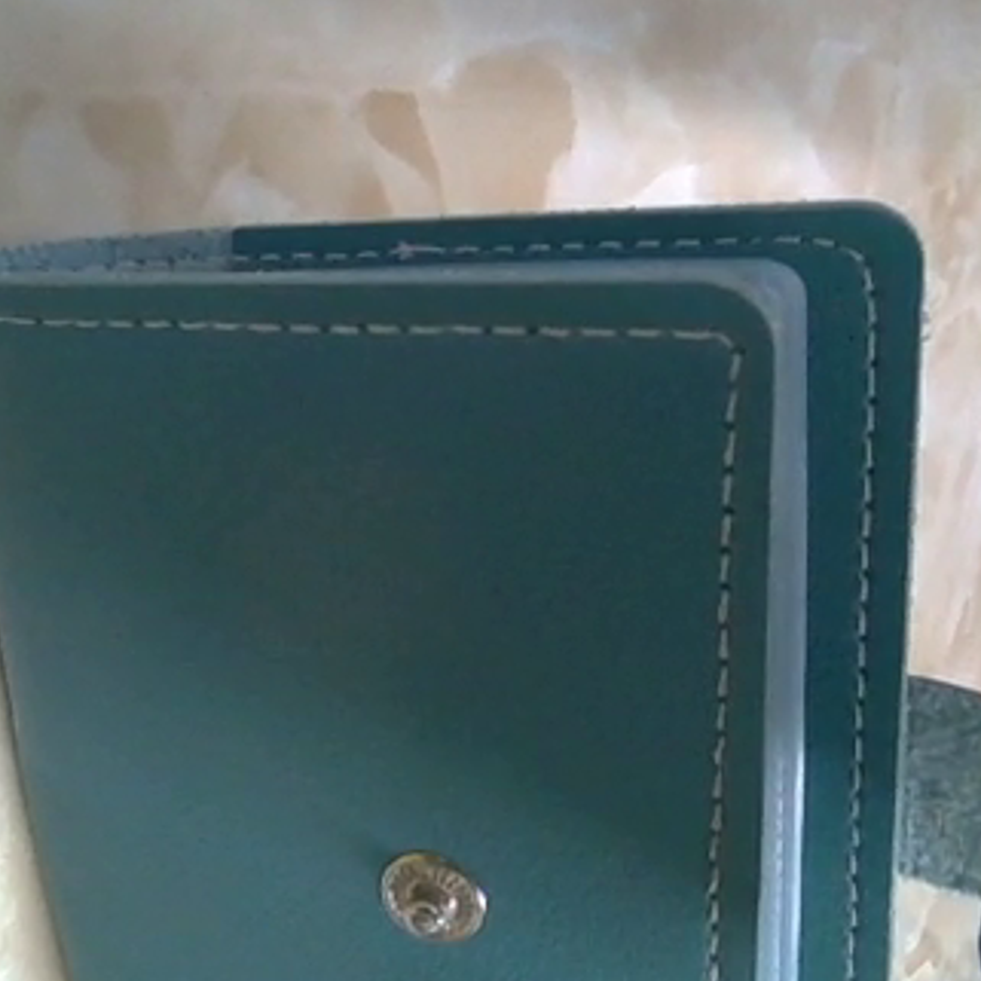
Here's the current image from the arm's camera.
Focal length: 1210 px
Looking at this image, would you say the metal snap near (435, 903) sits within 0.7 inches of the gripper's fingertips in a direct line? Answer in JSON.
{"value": true}
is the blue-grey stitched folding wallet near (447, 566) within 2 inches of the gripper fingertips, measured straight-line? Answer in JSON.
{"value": true}
